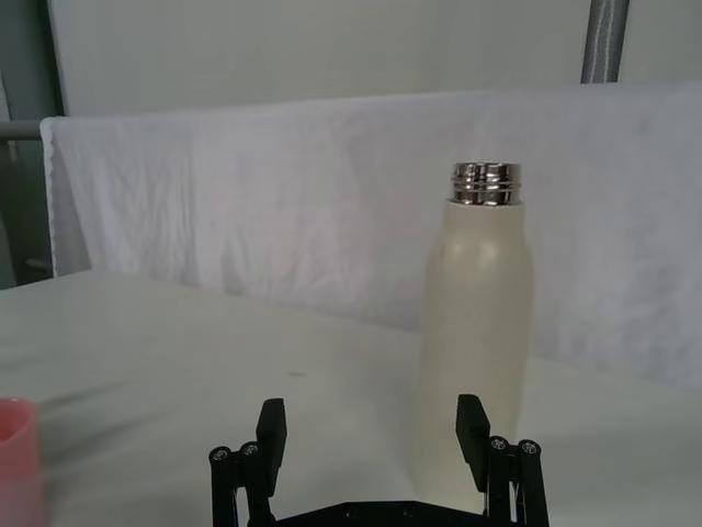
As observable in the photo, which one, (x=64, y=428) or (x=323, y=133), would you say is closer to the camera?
(x=64, y=428)

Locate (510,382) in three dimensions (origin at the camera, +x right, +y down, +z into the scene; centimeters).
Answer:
(9.3, 6.7, 25.7)

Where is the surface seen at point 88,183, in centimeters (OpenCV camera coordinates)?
(-57.2, -18.6, 91.8)

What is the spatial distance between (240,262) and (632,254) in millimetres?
601

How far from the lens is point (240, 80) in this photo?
3.075 ft

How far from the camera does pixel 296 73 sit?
2.860 ft

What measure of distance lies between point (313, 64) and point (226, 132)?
25.2 cm

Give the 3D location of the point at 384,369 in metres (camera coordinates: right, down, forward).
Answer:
(0.033, 0.111, 0.485)

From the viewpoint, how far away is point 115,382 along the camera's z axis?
459 millimetres

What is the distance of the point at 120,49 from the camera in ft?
3.559

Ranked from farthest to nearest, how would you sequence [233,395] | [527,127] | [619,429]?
1. [527,127]
2. [233,395]
3. [619,429]

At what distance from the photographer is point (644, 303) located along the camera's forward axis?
0.515 meters

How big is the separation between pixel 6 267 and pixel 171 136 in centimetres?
116.1

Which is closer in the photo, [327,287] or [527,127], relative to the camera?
[527,127]

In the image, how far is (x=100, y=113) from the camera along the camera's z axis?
117.1 centimetres

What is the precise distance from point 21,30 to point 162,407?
4.540 feet

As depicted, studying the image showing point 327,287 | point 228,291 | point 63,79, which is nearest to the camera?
point 327,287

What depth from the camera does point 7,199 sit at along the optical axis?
1456mm

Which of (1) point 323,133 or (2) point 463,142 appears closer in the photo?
(2) point 463,142

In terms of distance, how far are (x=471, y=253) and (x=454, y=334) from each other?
0.047m

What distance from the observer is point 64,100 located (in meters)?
1.220

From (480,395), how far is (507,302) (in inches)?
2.29

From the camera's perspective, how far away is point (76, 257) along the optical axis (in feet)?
3.249
